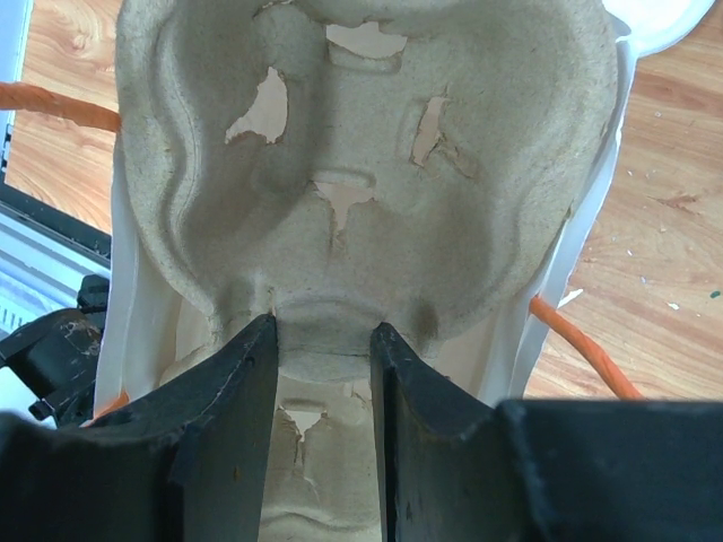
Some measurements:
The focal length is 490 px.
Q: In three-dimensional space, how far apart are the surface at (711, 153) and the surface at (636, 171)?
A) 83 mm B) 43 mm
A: B)
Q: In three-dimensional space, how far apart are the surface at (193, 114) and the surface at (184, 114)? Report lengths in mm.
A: 2 mm.
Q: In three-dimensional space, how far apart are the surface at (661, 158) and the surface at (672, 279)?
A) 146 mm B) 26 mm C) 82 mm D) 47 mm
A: C)
